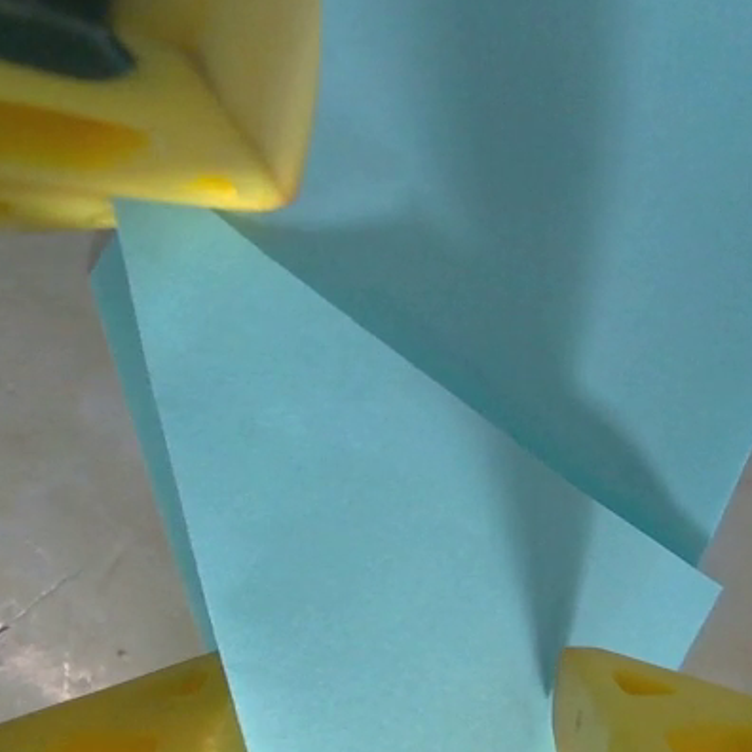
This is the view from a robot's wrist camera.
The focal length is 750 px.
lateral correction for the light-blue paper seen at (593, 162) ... right
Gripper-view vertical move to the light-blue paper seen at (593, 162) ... up
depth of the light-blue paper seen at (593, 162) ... 11.2 centimetres
